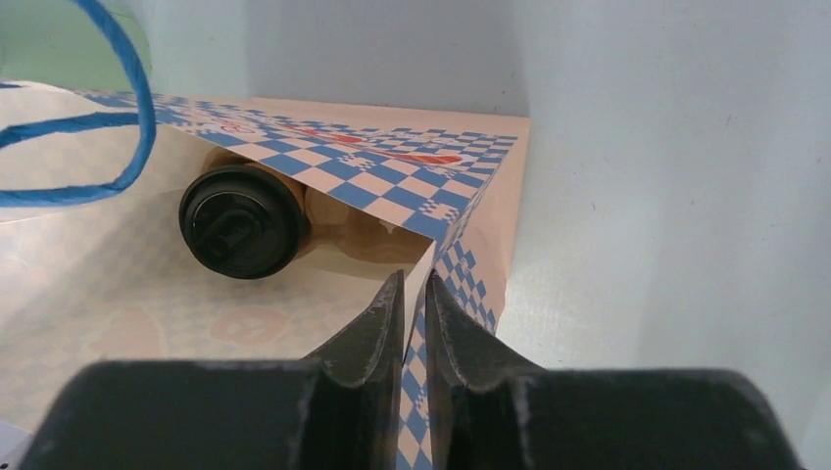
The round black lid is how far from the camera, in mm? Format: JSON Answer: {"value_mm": 295}
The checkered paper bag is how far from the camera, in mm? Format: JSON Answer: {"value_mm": 302}
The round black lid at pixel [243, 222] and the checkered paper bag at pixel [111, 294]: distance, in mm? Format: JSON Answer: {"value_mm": 112}
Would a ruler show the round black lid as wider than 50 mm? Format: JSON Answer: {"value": true}
